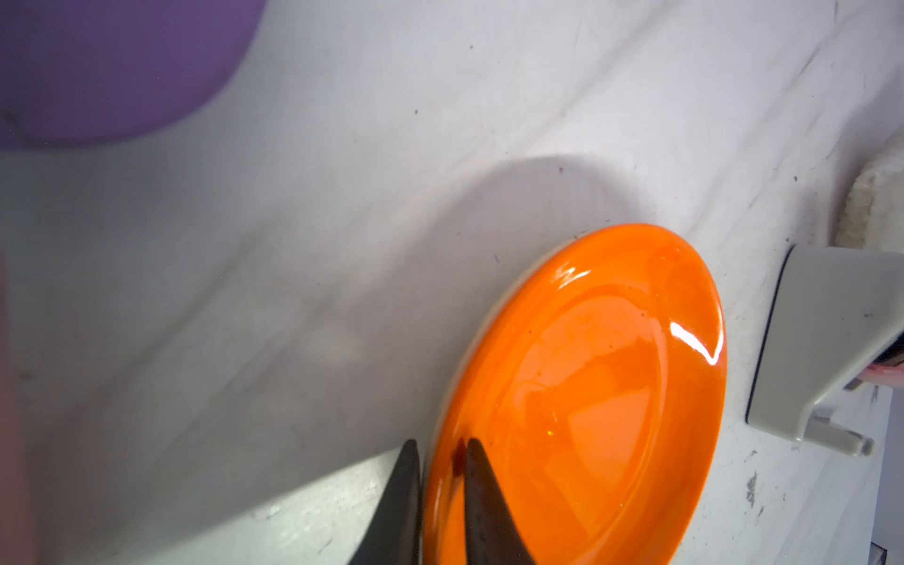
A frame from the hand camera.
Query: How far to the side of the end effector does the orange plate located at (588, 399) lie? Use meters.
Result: 0.057 m right
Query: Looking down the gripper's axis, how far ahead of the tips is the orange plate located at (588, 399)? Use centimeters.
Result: approx. 3.0 cm
